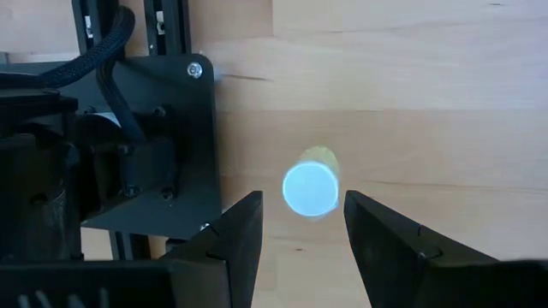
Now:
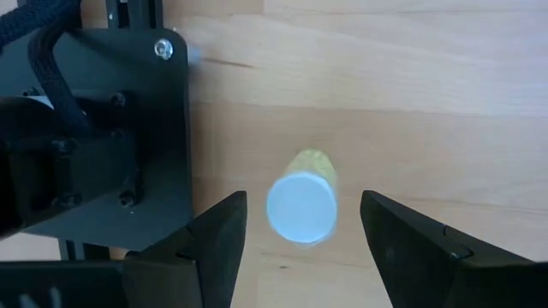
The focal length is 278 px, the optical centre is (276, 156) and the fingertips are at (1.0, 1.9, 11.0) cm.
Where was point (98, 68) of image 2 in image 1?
[143, 88]
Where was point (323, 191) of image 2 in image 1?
[327, 176]
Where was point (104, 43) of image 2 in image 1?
[147, 68]
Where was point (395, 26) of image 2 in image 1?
[386, 40]
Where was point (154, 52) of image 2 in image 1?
[187, 73]
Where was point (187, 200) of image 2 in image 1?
[216, 194]
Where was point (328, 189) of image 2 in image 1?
[332, 175]
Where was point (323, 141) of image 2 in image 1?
[329, 138]
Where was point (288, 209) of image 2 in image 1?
[299, 190]
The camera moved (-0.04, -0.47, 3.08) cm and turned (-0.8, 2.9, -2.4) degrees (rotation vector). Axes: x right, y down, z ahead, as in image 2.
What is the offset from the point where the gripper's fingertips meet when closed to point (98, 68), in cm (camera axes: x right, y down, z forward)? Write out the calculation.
In image 1: (143, 88)
Lens distortion: small
With the camera's turn undone = (143, 88) rotated by (0.8, -2.9, 2.4) degrees = (128, 76)
Parallax in x = 128 - 98 = 30 px
Pixels from centre = 128 - 276 = -148 px
Depth = (focal length * move right - pixels from centre * move ahead) / parallax = (278 * (-0.04) - (-148) * 3.08) / 30 = (-11.12 - (-455.84)) / 30 = 444.72 / 30 = 14.8 cm
Right of the camera: about -9.6 cm
Down from the camera: about -4.8 cm
Offset = (right, down, depth) - fingertips = (-9.6, -4.8, 14.8) - (1.0, 1.9, 11.0) = (-10.6, -6.7, 3.8) cm
Between the fingers? no
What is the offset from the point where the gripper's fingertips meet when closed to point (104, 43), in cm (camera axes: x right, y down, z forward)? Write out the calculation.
In image 1: (147, 68)
Lens distortion: small
With the camera's turn undone = (147, 68) rotated by (0.8, -2.9, 2.4) degrees = (133, 56)
Parallax in x = 133 - 104 = 29 px
Pixels from centre = 133 - 276 = -143 px
Depth = (focal length * move right - pixels from centre * move ahead) / parallax = (278 * (-0.04) - (-143) * 3.08) / 29 = (-11.12 - (-440.44)) / 29 = 429.32 / 29 = 14.8 cm
Right of the camera: about -9.3 cm
Down from the camera: about -6.1 cm
Offset = (right, down, depth) - fingertips = (-9.3, -6.1, 14.8) - (1.0, 1.9, 11.0) = (-10.3, -8.0, 3.8) cm
Between the fingers? no
